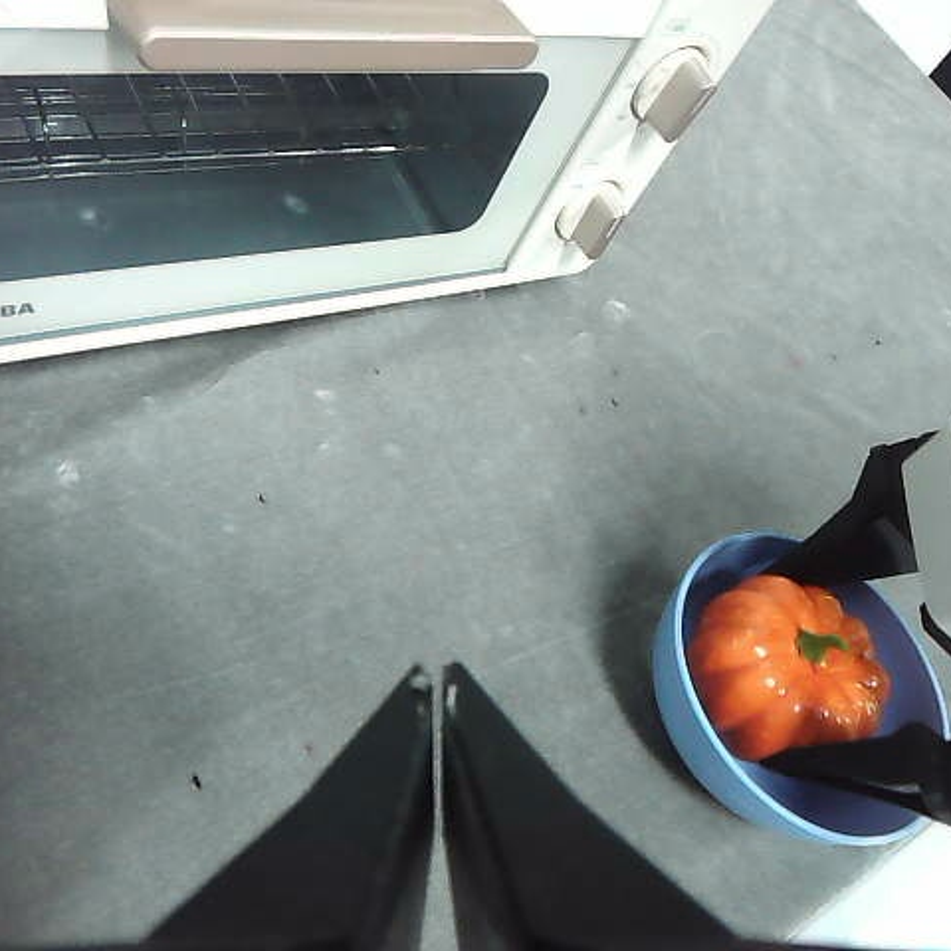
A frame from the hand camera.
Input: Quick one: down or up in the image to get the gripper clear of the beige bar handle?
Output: down
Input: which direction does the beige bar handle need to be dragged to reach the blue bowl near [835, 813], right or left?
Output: right
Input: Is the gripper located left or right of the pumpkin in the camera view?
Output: left
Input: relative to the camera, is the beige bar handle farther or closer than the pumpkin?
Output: closer
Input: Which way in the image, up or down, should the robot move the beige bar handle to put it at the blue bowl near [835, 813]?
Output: down
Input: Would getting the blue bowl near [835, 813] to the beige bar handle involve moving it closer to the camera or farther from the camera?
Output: closer
